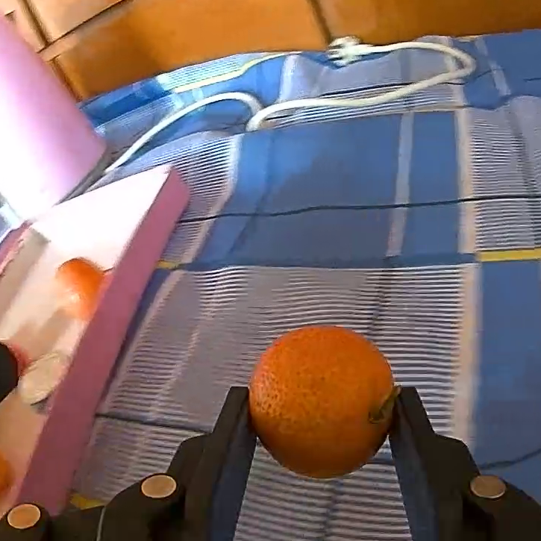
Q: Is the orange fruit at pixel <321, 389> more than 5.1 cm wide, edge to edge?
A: no
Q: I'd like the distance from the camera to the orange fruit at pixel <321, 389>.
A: 0.104 m
